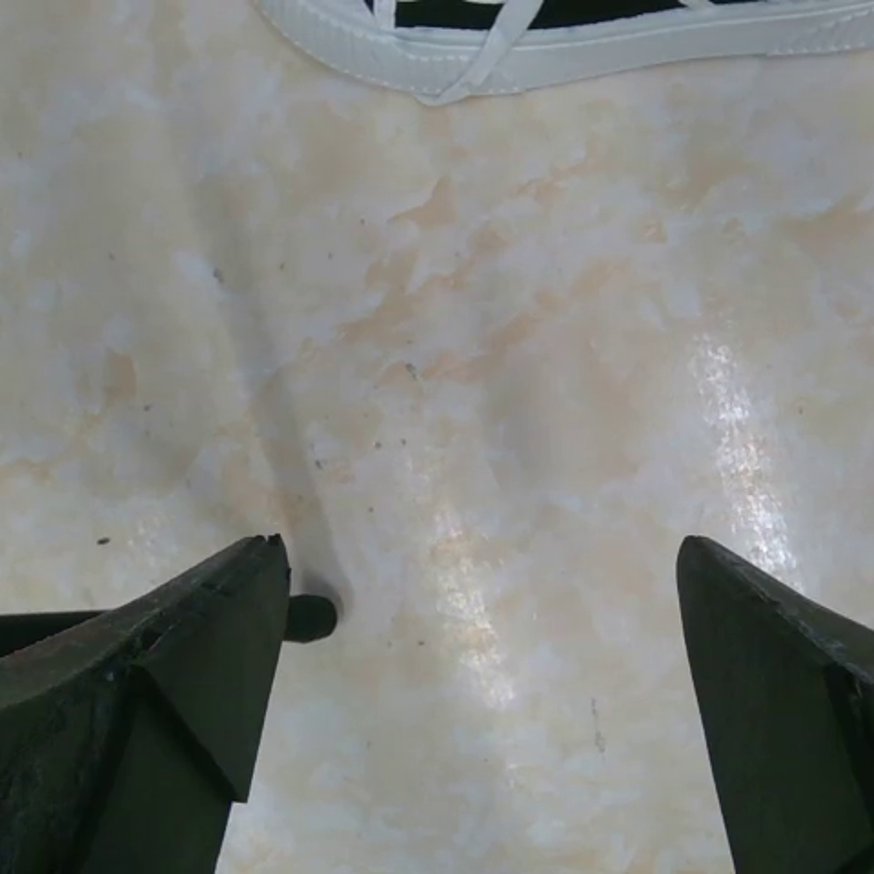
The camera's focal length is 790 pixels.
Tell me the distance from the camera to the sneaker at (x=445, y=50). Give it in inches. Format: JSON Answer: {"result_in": 10.3}
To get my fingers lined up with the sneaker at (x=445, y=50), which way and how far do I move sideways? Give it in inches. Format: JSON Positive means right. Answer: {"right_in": -0.5}
